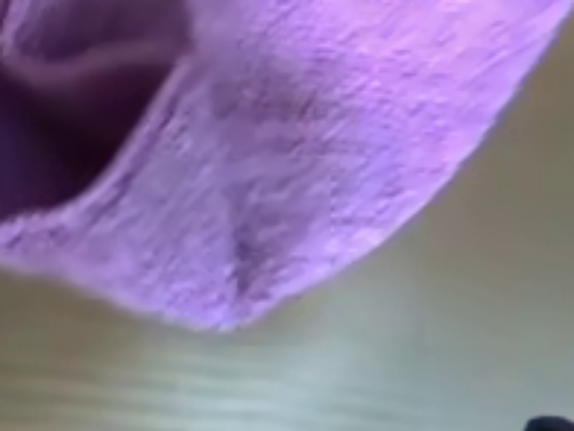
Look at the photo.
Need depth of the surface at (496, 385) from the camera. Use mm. The surface at (496, 385) sits about 451 mm away.
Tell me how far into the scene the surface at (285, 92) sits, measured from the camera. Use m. About 0.189 m.
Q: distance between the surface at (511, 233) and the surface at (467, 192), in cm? Somewhere around 4.6 cm.
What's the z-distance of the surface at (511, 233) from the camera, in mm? The depth is 380 mm.
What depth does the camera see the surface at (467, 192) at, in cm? Somewhere near 34.2 cm.
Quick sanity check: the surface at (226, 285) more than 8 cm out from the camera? Yes
